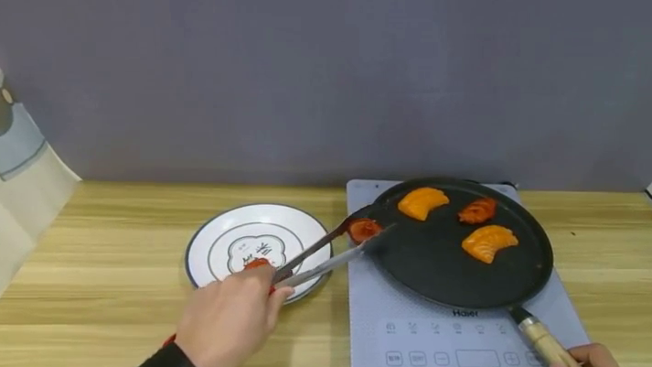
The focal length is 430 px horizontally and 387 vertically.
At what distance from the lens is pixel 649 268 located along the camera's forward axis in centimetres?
62.5

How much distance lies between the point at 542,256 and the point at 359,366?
30.0 cm

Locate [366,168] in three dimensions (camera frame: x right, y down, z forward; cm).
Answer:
(6.7, -2.7, 69.3)

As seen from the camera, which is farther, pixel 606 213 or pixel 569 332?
pixel 606 213

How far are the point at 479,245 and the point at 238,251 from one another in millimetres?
333

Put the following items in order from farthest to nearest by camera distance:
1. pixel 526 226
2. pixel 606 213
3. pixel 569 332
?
pixel 606 213 → pixel 526 226 → pixel 569 332

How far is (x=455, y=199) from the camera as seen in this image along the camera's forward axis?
63.4 cm

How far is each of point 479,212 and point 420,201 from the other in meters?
0.087

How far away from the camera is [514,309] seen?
0.477m

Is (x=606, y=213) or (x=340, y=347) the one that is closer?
(x=340, y=347)

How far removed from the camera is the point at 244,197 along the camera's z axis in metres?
0.731

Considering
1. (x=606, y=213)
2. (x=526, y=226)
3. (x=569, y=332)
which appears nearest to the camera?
(x=569, y=332)

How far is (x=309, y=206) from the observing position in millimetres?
709

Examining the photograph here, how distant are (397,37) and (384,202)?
0.254 m

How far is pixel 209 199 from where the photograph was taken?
0.728m

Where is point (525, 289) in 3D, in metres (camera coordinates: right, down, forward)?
(0.252, 0.149, 0.525)

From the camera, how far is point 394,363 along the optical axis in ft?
1.491

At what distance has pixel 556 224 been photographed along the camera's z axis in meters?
0.692

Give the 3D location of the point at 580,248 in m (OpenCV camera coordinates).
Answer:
(0.403, 0.115, 0.651)

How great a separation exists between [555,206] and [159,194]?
2.198 ft

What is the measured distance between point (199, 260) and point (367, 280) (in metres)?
0.232

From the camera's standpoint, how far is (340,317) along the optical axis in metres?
0.544
